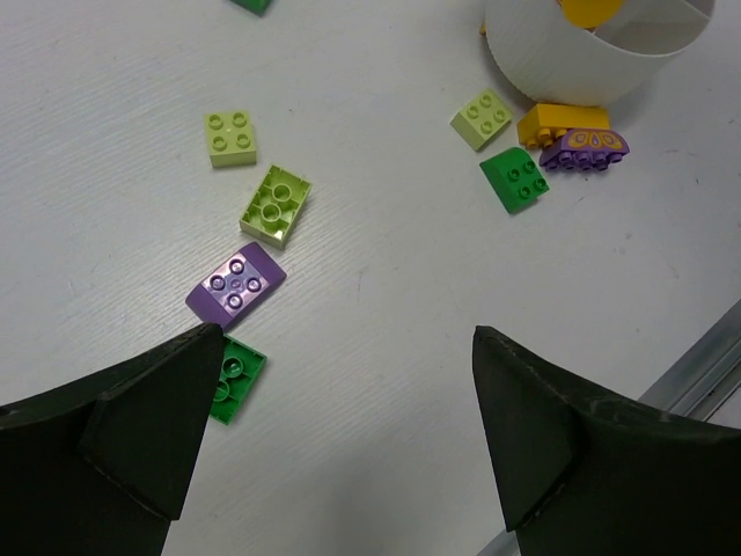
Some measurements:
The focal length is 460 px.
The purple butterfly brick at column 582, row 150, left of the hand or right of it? right
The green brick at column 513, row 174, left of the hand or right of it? right
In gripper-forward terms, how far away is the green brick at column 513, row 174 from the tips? 21.1 centimetres
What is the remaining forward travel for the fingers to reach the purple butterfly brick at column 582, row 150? 22.7 centimetres
